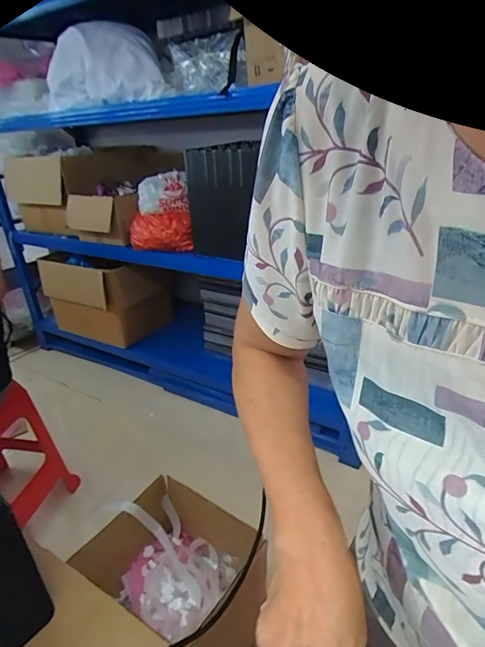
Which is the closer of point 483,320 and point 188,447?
point 483,320

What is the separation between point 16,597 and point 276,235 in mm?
391

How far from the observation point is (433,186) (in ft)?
0.629

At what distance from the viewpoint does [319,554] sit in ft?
1.046

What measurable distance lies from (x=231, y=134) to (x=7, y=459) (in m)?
1.581

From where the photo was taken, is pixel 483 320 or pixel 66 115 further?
pixel 66 115

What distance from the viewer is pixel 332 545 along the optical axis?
32.3 cm

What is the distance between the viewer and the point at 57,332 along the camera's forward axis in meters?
2.343

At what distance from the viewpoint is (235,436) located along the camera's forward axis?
175.4cm

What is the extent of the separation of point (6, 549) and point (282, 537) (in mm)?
234

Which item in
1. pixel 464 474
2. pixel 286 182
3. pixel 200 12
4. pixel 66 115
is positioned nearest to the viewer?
pixel 464 474

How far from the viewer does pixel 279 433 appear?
0.383m

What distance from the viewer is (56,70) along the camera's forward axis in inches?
55.38

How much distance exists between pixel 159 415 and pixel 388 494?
160.3 centimetres

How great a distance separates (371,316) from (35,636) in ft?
1.420

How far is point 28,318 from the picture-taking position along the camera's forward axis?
7.644 feet

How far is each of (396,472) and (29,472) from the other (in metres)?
1.800

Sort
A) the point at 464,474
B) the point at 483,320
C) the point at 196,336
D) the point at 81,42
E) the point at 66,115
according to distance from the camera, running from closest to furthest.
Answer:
the point at 483,320
the point at 464,474
the point at 81,42
the point at 66,115
the point at 196,336

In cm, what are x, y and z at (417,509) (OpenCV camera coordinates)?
(9.8, 10.4, 23.5)

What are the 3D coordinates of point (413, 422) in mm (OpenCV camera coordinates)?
(92, 53, 224)

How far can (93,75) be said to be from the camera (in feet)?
4.396

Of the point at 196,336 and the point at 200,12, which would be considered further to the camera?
the point at 196,336

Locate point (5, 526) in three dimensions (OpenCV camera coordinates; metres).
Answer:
(-0.196, 0.168, 0.347)
